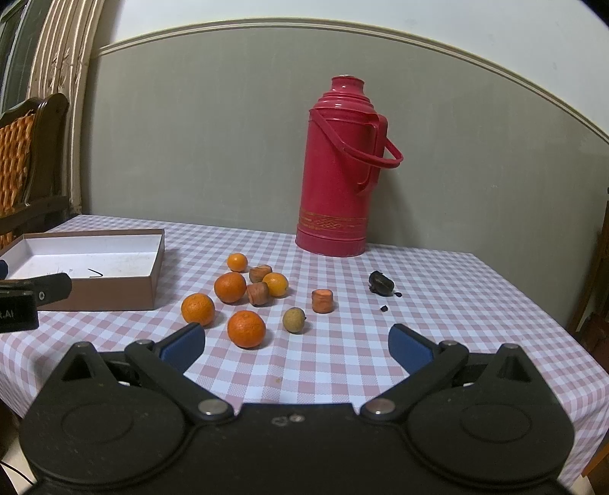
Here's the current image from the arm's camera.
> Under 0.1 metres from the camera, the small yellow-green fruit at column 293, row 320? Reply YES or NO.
NO.
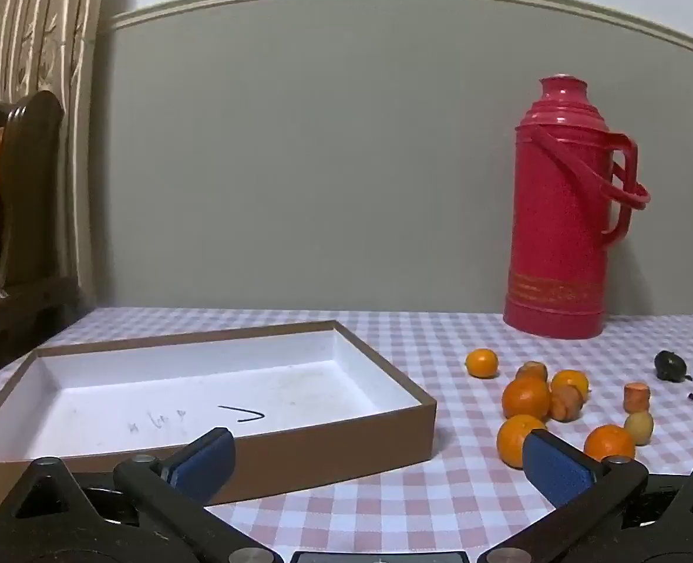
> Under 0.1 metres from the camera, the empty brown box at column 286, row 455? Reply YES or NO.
NO.
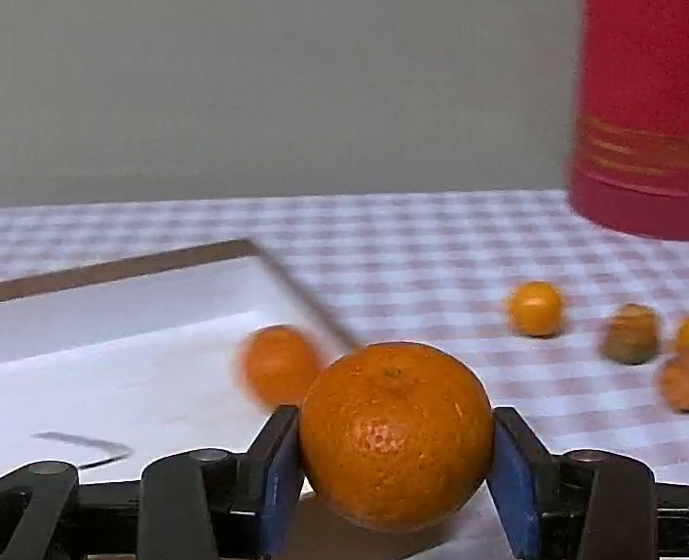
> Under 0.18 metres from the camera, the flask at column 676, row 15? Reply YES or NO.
NO.
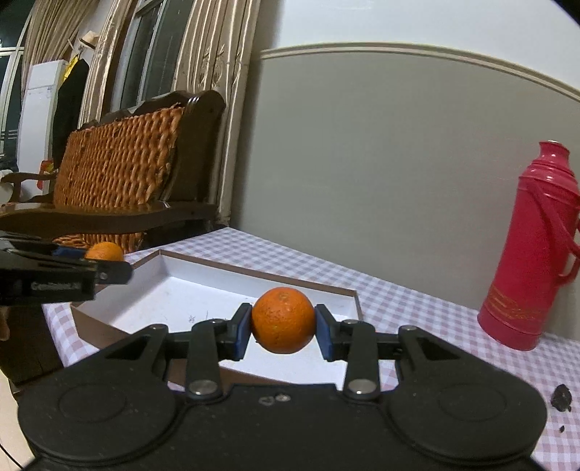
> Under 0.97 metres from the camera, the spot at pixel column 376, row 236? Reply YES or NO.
YES.
